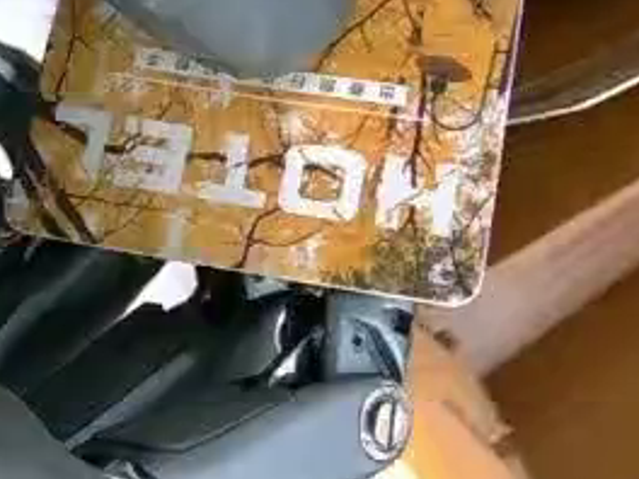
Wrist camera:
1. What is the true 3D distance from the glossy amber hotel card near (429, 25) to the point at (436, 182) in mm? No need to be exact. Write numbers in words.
Eighteen millimetres.
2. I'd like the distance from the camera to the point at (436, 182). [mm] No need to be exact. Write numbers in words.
One hundred nineteen millimetres.
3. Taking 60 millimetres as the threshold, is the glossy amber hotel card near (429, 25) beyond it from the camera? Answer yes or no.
Yes.
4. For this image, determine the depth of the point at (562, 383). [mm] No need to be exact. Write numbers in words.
Two hundred sixty-two millimetres.
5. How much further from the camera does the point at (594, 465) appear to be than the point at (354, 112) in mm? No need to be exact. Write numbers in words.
One hundred seventeen millimetres.
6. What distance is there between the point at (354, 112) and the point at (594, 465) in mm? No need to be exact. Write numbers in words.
One hundred forty-five millimetres.
